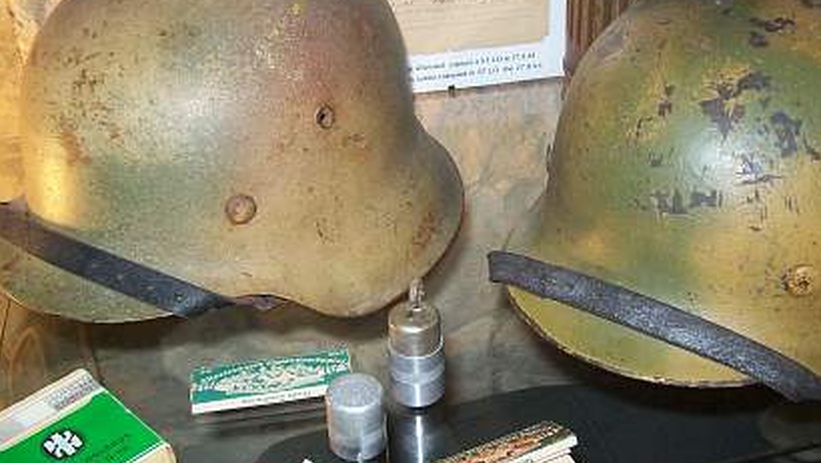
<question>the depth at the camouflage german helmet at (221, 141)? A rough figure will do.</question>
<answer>76 cm</answer>
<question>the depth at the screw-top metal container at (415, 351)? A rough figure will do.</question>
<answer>86 cm</answer>
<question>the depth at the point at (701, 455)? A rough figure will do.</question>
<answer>87 cm</answer>
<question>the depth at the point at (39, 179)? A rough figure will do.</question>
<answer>78 cm</answer>
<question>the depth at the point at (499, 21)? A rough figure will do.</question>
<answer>101 cm</answer>
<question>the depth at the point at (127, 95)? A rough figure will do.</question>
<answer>75 cm</answer>
